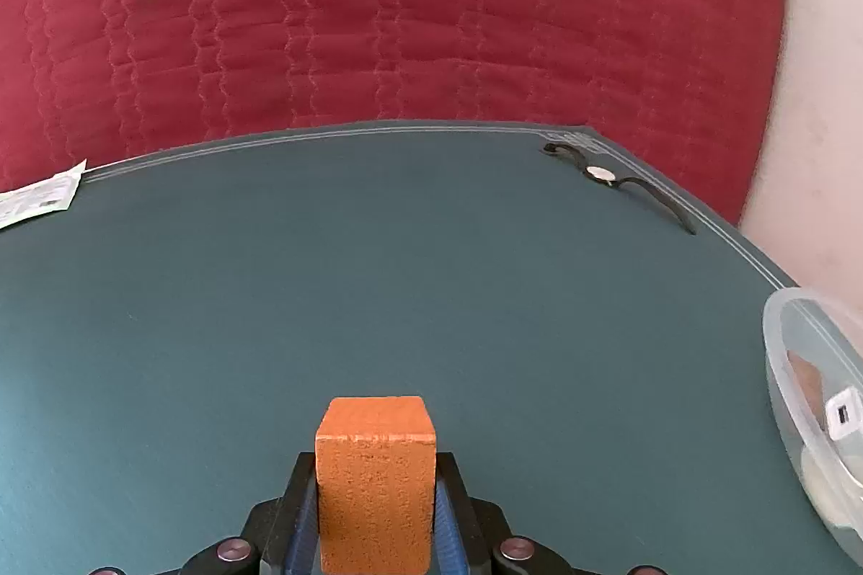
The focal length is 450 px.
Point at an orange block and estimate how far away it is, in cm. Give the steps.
Location: (375, 446)
Endpoints: (319, 486), (433, 486)
Apparent span = 433 - 319 = 114 px
Physical span ~ 2.8 cm
Distance from the camera = focal length * physical span / apparent span = 450 * 2.8 / 114 = 11.1 cm
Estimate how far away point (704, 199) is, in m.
0.63
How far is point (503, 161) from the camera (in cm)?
37.7
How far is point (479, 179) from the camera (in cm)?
34.2
